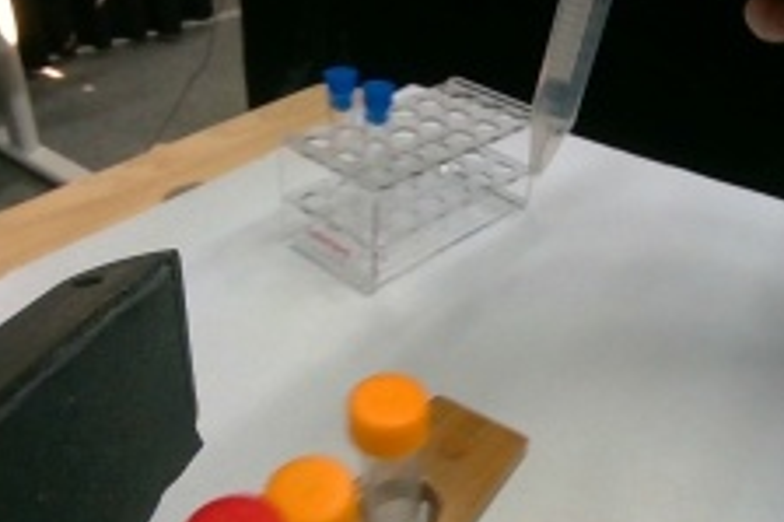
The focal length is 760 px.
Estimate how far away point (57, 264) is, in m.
0.434
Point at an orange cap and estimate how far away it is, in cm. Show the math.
Pixel: (390, 401)
Opposite edges: (390, 373), (390, 457)
Apparent size = 457 - 373 = 84 px
True size ≈ 2.2 cm
Depth = focal length × true size / apparent size = 760 × 2.2 / 84 = 19.9 cm
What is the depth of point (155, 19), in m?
2.470
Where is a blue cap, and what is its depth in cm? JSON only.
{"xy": [376, 89], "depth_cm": 39.7}
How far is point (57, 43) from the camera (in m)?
2.203
